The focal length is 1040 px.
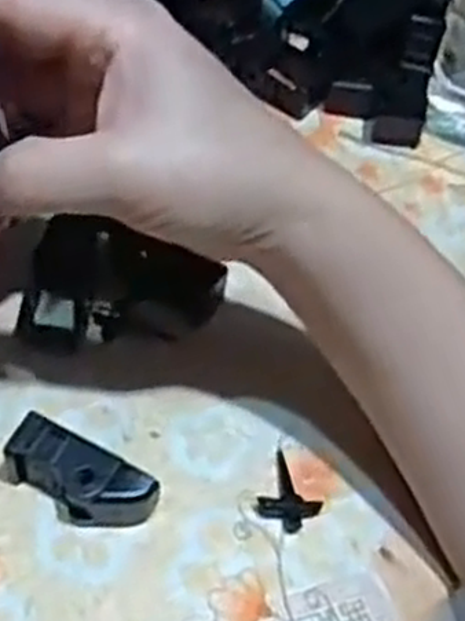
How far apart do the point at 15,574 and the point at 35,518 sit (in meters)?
0.02

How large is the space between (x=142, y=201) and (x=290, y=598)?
0.14m

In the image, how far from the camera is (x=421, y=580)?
34.6 cm

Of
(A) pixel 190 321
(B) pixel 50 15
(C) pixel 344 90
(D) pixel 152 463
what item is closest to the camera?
(B) pixel 50 15

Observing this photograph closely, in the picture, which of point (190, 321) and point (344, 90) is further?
point (344, 90)

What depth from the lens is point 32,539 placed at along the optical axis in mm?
340

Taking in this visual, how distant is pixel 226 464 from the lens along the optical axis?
14.24 inches

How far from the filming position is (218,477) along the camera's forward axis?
358 mm

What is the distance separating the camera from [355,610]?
0.34 metres

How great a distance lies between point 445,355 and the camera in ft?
1.01

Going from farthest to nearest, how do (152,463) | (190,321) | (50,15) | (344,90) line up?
(344,90) > (190,321) > (152,463) > (50,15)

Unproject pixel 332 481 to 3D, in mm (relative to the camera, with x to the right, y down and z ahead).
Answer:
(34, 58, 363)

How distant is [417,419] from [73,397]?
123 millimetres

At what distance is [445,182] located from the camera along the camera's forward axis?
1.486ft

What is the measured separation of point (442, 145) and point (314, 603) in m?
0.22

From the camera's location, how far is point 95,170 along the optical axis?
277 millimetres

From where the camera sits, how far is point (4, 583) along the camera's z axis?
331 millimetres

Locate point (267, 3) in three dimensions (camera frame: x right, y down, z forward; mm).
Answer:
(16, -144, 481)

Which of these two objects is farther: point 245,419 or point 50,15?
point 245,419

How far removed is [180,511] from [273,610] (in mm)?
44

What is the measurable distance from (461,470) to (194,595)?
9.2 centimetres

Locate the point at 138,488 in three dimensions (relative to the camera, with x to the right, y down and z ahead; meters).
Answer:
(-0.030, 0.056, 0.333)
